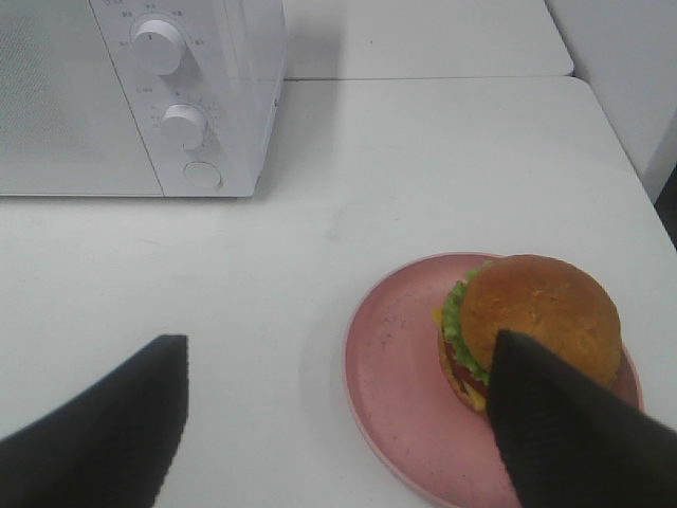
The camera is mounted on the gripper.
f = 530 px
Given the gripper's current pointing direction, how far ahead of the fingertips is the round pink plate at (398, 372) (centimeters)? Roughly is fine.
25 cm
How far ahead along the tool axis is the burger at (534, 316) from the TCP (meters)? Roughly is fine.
0.18 m
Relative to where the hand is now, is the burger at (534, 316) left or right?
right
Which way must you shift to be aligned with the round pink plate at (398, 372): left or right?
right
